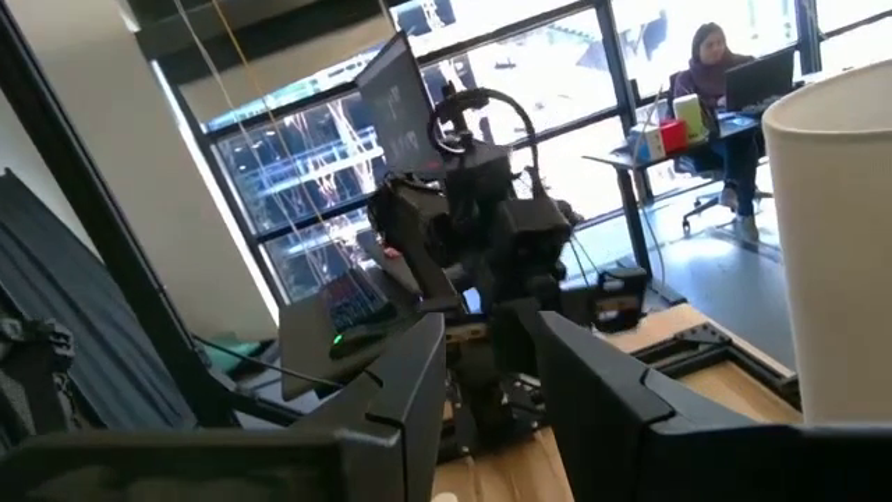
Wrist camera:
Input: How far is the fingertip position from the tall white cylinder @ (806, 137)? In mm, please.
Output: 207 mm in a straight line.
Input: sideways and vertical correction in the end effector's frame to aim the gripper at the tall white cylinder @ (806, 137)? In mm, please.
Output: Go 160 mm right and 31 mm up.
